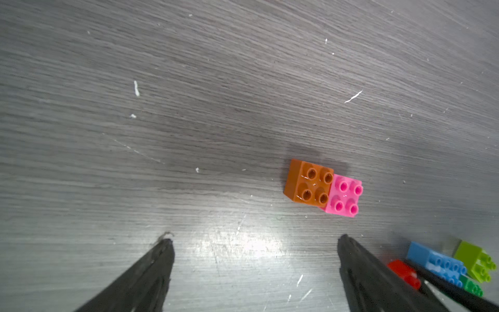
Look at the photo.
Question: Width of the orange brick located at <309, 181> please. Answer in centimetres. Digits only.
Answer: 3.5

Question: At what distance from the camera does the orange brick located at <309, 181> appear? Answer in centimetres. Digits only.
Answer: 14.0

